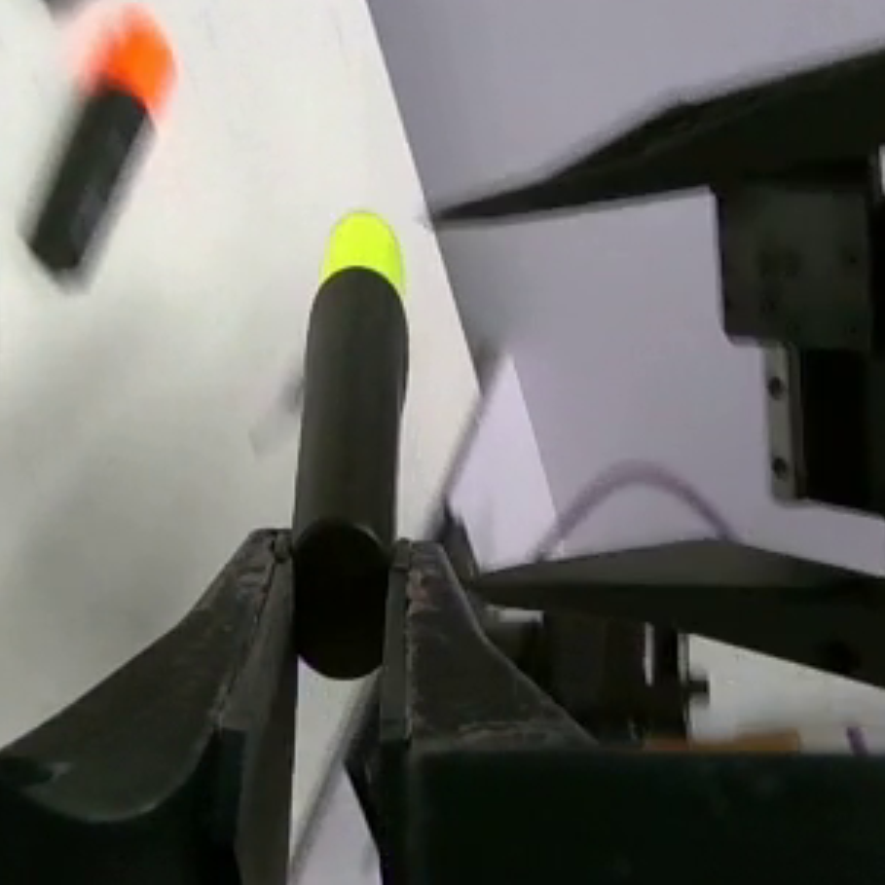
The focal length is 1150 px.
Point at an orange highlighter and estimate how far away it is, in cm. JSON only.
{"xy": [129, 71], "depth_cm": 40.1}
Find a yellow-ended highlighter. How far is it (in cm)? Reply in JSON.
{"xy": [343, 465], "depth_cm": 15.6}
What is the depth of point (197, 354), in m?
0.452
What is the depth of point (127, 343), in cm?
40.8
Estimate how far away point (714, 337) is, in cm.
79.7
